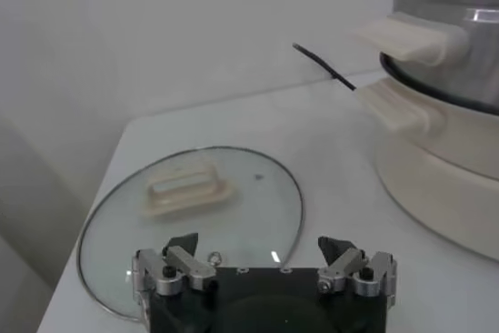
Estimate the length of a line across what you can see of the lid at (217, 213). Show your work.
Real size ≈ 28.0 cm
Endpoints: (77, 266), (296, 184)
Size in the image = sqrt((296 - 77)^2 + (266 - 184)^2) = 234 px
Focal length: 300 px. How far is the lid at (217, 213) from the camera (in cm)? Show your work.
Distance from the camera = focal length * real size / size in the image = 300 * 28.0 / 234 = 35.9 cm
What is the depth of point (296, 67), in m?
0.625
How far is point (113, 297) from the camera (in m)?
0.299
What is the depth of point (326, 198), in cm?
37.2
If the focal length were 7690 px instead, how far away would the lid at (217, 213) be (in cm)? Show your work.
Distance from the camera = focal length * real size / size in the image = 7690 * 28.0 / 234 = 920.2 cm
